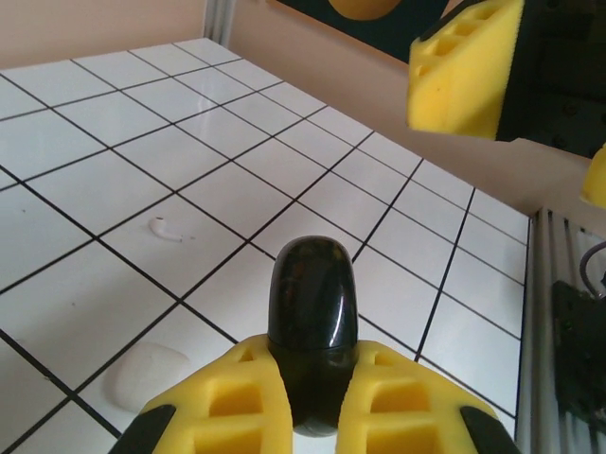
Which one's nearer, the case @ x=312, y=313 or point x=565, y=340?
The case @ x=312, y=313.
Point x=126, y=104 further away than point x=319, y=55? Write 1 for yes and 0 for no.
0
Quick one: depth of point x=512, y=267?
0.503 m.
